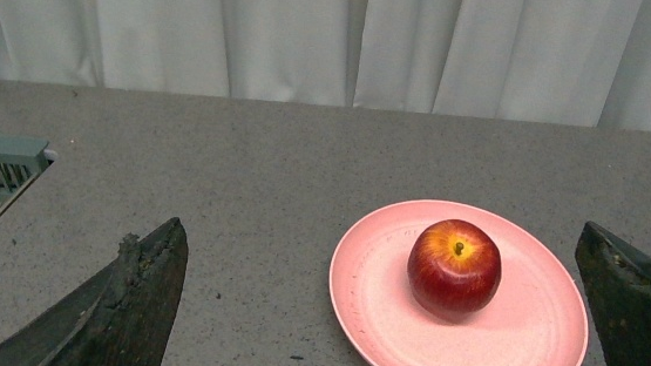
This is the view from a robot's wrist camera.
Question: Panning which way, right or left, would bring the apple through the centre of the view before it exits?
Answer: right

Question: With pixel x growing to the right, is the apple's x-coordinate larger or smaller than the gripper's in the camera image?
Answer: larger

